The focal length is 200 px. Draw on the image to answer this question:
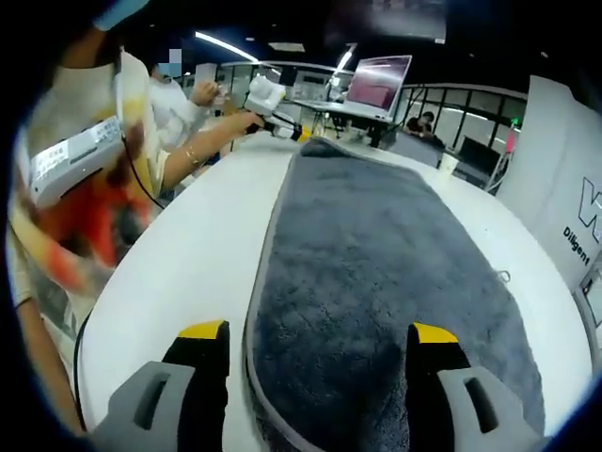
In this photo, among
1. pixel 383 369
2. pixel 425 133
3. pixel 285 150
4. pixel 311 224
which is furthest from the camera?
pixel 425 133

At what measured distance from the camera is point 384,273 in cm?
17.9

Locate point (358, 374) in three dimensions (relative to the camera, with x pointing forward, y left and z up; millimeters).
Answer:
(103, -30, -89)

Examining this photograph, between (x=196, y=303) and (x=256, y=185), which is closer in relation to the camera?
(x=196, y=303)

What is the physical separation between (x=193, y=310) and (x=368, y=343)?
5.10 inches

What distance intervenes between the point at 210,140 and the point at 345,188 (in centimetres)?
29.4

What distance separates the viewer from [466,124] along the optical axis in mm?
2659

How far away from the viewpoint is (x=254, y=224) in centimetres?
21.4

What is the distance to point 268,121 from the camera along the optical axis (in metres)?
0.359

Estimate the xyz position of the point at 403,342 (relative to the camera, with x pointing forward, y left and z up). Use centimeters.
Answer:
(12.4, -7.0, -8.1)

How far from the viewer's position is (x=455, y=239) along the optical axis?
258mm

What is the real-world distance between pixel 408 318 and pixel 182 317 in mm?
177

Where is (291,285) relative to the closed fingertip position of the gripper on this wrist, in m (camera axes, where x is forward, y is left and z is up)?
(0.025, 0.027, 0.016)

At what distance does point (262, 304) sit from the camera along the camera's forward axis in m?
0.135

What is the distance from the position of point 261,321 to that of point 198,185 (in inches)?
9.61

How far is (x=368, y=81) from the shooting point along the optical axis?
56.3cm

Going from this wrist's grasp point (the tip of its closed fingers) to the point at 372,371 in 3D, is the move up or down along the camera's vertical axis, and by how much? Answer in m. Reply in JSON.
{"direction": "down", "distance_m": 0.034}

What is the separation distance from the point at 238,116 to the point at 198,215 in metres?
0.253

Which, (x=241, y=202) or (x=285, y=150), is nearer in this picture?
(x=241, y=202)

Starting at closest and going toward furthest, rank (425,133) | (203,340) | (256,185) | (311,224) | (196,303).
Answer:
(203,340) < (196,303) < (311,224) < (256,185) < (425,133)

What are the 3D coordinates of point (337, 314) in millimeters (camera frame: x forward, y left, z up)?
(139, -19, -58)

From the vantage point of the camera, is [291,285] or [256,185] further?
[256,185]

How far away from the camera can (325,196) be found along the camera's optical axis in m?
0.279

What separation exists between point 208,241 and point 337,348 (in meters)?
0.153

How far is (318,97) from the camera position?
4395mm

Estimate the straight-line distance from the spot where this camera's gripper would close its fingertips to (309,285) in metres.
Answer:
0.034

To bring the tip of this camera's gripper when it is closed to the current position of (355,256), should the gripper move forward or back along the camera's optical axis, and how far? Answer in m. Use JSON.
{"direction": "forward", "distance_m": 0.064}
